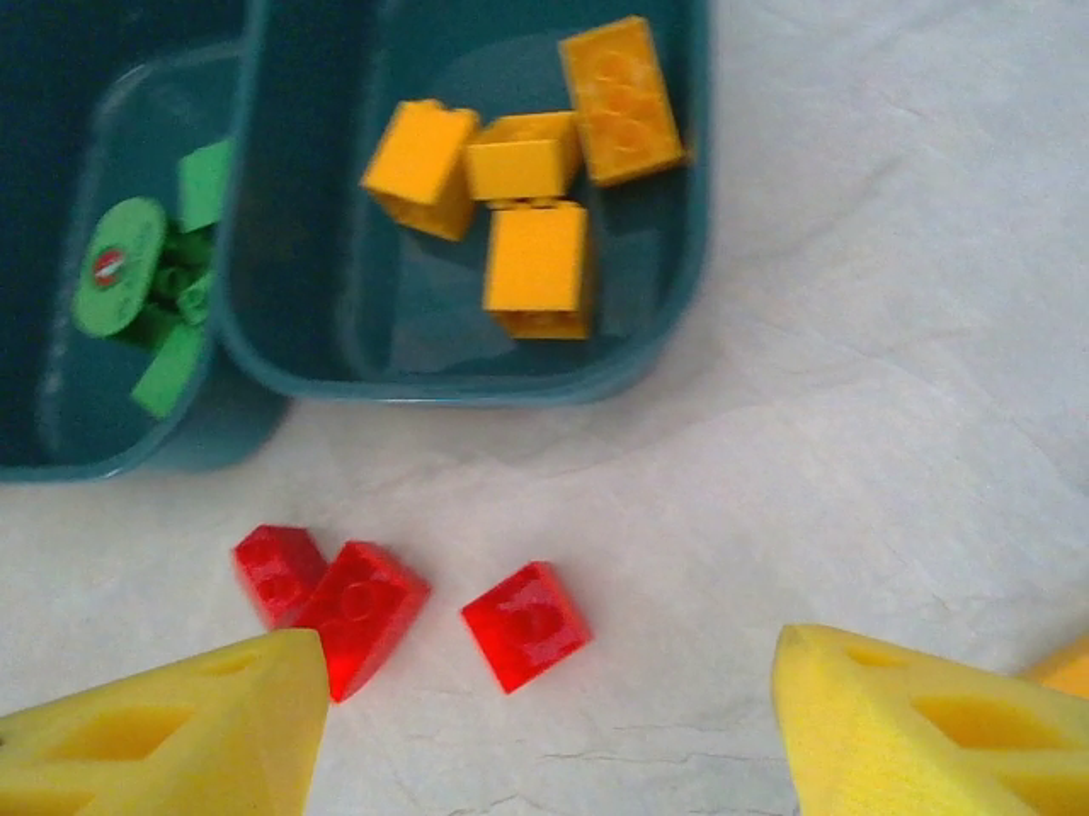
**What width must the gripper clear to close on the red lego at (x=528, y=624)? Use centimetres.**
3.4

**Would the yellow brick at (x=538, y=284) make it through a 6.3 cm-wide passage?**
Yes

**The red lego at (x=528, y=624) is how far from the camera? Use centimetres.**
21.9

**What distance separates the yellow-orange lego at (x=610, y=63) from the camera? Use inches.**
10.1

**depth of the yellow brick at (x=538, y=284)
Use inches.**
9.1

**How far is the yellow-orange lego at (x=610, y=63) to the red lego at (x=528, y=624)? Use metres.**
0.209

